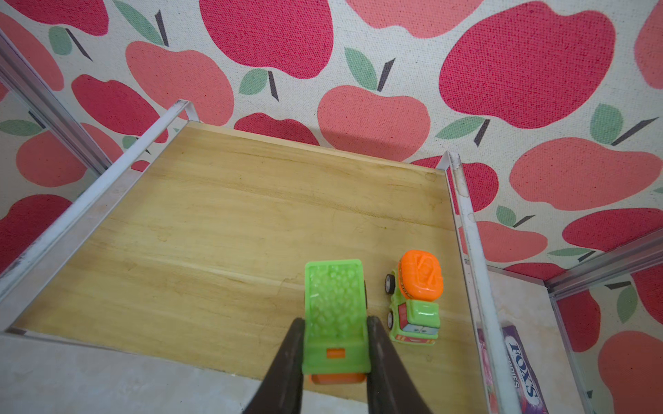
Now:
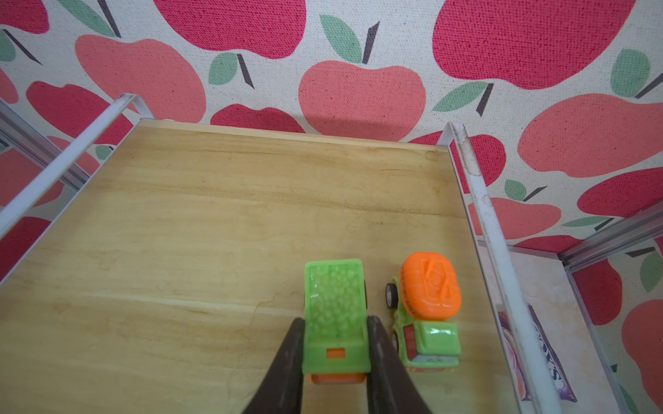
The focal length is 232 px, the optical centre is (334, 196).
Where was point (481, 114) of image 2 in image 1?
[478, 144]
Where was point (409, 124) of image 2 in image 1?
[413, 146]
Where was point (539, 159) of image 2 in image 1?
[528, 190]
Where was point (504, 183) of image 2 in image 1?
[496, 208]
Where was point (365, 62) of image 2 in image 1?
[379, 90]
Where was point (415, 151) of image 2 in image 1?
[417, 172]
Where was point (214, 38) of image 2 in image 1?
[250, 56]
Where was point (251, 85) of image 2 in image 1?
[276, 98]
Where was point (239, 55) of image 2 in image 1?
[270, 72]
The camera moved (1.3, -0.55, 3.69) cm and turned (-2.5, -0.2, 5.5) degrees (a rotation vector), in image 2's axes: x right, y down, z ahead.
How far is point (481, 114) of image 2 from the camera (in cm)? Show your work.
Match in image 1: (478, 144)
Lens distortion: small
Without the rotation = (478, 144) rotated by (2.5, 0.2, -5.5) degrees = (475, 119)
Shift in x = 475 - 481 = -6 px, too small to triangulate
Depth by eye ≈ 33.4 cm
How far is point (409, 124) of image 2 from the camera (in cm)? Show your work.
Match in image 1: (413, 146)
Lens distortion: small
Without the rotation = (413, 146) rotated by (2.5, 0.2, -5.5) degrees = (409, 128)
Shift in y = 128 - 124 = 4 px, too small to triangulate
Depth by eye ≈ 36.3 cm
